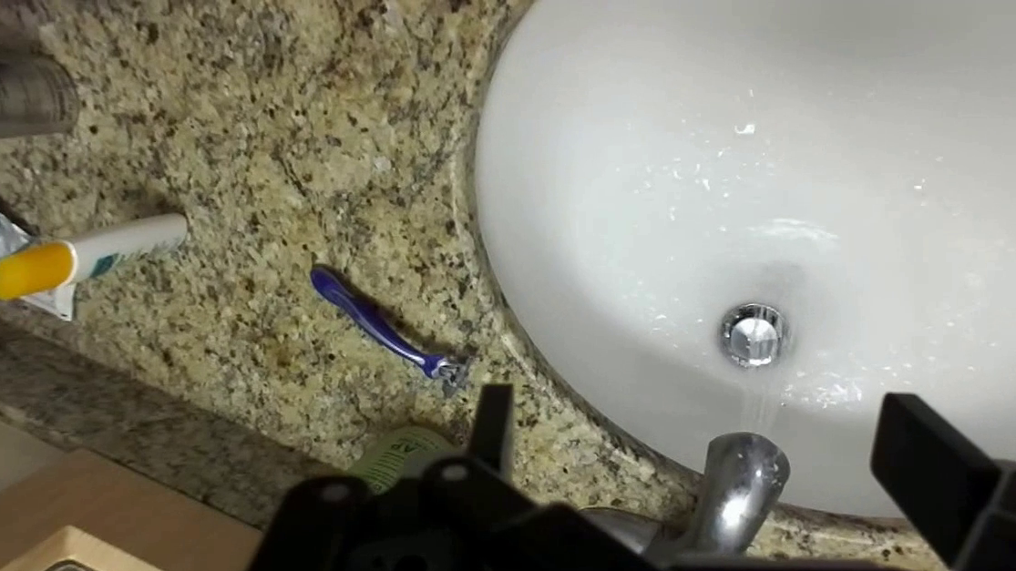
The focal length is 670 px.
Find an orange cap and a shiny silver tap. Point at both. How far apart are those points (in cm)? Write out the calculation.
Orange cap: at (34, 271), depth ≈ 38.7 cm
Shiny silver tap: at (746, 463), depth ≈ 33.7 cm
Difference across the image ≈ 41.2 cm
Depth difference = 38.7 − 33.7 = 5.0 cm
Distance = √(difference across the image² + depth difference²) = √(41.2² + 5.0²) = 41.5 cm
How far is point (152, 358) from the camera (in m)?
0.52
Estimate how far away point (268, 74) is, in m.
0.41
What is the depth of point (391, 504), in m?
0.11
